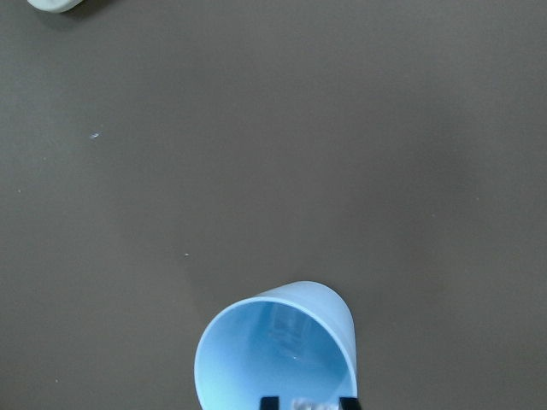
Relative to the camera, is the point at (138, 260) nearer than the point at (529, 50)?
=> no
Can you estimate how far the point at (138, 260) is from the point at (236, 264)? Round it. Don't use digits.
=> eight centimetres
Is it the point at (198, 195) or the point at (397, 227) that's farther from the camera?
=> the point at (198, 195)
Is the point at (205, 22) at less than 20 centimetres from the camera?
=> no
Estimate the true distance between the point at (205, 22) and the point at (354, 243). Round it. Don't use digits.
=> eighteen centimetres
